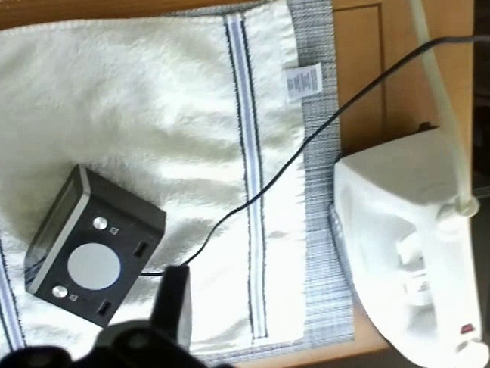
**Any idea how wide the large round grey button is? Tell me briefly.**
Maybe 3.9 centimeters.

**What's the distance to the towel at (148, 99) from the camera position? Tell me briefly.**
I'd say 44.8 centimeters.

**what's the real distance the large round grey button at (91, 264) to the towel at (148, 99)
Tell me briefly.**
Looks like 13.9 centimeters.

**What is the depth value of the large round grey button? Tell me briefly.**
Roughly 42.0 centimeters from the viewpoint.

